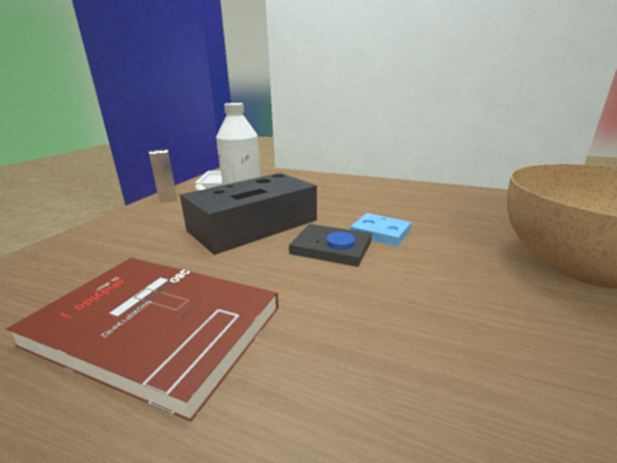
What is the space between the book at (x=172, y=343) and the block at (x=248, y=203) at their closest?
67 mm
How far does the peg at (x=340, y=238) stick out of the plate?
8 mm
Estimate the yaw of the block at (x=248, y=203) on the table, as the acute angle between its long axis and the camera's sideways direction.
39 degrees
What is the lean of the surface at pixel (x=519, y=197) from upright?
2 degrees
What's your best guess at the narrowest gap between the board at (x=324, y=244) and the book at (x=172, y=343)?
104 mm
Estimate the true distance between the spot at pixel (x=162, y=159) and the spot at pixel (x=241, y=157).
149 mm
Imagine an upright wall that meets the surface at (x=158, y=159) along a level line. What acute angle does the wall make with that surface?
0 degrees
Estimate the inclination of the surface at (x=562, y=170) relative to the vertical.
1 degree
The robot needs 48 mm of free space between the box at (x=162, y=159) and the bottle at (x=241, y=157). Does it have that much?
Yes
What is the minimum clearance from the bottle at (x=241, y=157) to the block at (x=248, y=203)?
27 mm
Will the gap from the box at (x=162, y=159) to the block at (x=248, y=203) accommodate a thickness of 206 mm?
No
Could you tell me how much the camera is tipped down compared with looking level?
25 degrees
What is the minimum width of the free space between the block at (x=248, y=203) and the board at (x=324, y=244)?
26 mm
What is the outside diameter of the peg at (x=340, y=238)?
36 mm
